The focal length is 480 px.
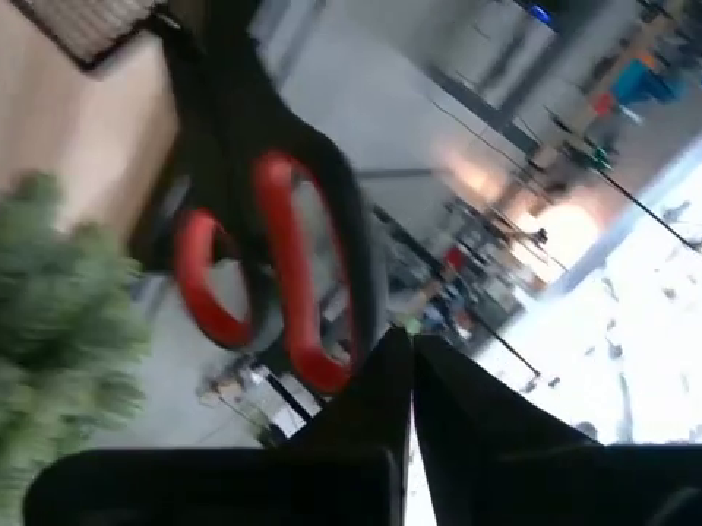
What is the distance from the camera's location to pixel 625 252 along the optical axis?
10.479ft

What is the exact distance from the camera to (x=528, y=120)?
2.856 metres

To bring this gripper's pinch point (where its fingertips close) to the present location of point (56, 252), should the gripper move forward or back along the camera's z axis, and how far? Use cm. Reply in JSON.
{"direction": "forward", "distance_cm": 5.0}

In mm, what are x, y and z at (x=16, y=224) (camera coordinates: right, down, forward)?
(-109, -13, 158)

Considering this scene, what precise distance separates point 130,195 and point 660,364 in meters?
3.874

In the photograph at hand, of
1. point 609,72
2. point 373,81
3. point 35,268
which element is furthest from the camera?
point 609,72

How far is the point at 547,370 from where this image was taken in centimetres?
365.4

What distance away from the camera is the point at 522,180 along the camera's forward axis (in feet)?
10.240

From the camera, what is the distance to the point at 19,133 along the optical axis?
22.5 centimetres

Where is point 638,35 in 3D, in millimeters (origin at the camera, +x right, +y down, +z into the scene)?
(1571, -1243, 2505)

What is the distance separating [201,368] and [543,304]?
2.657 metres

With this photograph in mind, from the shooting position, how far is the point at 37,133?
0.231 meters

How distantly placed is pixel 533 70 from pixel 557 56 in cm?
14.5

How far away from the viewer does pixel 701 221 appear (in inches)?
116.12

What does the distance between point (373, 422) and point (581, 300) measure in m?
3.761

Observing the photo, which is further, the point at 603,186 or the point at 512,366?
the point at 512,366

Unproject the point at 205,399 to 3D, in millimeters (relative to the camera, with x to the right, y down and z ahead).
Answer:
(-1260, 1189, 4165)

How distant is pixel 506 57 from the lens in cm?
266.2

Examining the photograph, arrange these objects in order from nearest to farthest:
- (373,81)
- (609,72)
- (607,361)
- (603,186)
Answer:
(373,81), (609,72), (603,186), (607,361)

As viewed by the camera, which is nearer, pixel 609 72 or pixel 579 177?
pixel 609 72

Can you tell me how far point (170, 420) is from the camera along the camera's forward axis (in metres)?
3.882

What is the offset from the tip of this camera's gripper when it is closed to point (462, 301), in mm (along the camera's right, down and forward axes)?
(823, 271, 3407)

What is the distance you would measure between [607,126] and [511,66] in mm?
741

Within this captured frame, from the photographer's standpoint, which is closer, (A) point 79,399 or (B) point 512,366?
(A) point 79,399

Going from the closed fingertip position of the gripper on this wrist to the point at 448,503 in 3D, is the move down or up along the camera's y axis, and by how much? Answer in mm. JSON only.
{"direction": "down", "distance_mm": 20}

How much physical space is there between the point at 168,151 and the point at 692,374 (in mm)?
3926

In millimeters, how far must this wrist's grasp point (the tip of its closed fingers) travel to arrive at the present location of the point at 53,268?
126
